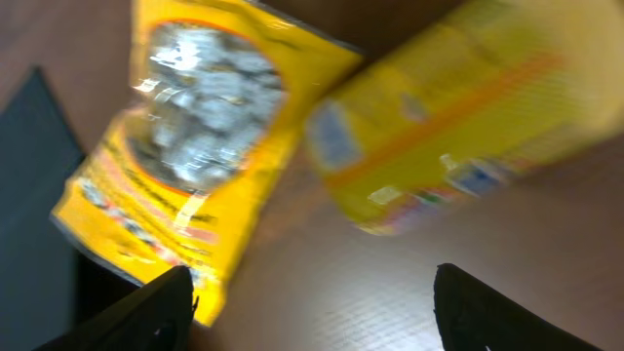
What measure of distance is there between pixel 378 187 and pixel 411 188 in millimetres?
10

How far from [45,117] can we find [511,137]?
0.289 m

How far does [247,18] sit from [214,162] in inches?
2.65

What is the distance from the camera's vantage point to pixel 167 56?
14.3cm

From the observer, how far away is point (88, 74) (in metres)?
0.212

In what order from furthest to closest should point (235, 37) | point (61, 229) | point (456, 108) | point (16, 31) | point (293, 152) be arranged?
point (16, 31)
point (61, 229)
point (293, 152)
point (235, 37)
point (456, 108)

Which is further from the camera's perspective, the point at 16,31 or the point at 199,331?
the point at 16,31

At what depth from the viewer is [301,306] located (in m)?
0.173

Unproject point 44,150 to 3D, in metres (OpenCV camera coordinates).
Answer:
(-0.197, -0.018, 0.233)

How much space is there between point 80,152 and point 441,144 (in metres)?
0.237

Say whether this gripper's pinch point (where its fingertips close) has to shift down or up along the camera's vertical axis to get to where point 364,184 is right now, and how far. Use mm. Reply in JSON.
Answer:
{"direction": "up", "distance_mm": 31}

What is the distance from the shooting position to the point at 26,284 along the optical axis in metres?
0.206

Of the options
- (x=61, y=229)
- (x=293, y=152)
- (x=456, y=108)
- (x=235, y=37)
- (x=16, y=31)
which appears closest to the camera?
(x=456, y=108)

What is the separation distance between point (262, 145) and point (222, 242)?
0.054 m

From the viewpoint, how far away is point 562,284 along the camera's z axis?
13.0cm

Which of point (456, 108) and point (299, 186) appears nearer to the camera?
point (456, 108)

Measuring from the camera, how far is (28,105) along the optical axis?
0.235 m

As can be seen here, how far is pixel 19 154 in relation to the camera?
24.4cm

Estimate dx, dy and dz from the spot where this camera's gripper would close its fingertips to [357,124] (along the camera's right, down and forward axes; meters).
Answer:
(0.016, -0.051, 0.008)

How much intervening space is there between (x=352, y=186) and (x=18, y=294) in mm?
244

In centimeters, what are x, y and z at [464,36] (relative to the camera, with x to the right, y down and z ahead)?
(4.5, -4.0, 9.2)

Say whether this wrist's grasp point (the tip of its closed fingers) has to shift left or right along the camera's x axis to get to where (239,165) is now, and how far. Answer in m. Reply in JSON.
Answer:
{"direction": "left", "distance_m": 0.032}

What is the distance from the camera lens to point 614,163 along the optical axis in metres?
0.120

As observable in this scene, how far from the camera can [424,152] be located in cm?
9.4

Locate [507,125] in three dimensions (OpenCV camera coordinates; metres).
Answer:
(0.054, -0.013, 0.086)

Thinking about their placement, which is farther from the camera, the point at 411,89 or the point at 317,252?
the point at 317,252

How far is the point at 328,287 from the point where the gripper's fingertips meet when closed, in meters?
0.076
